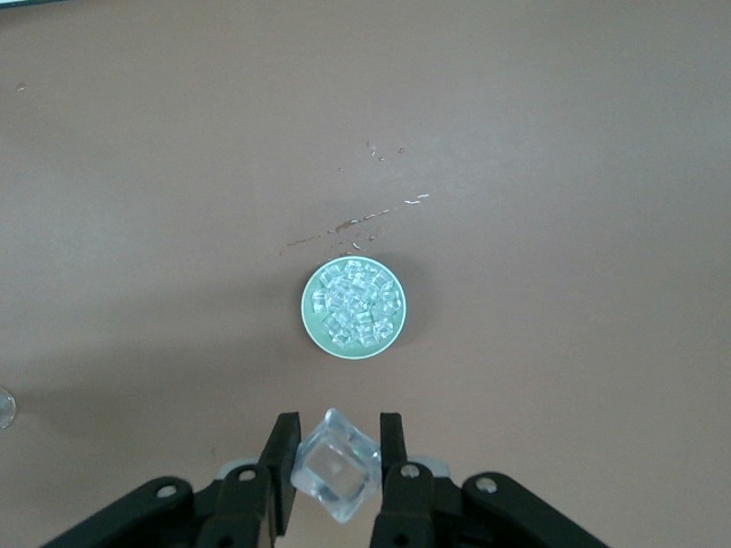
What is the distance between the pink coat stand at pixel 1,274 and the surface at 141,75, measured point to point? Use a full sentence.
This image doesn't seem to have a pink coat stand in it.
depth from camera for the single cube
Use a full sentence.
The image puts the single cube at a depth of 14.7 centimetres.
is the camera less than 90 centimetres away from the surface at 543,56
yep
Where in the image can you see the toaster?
This photo doesn't show any toaster.
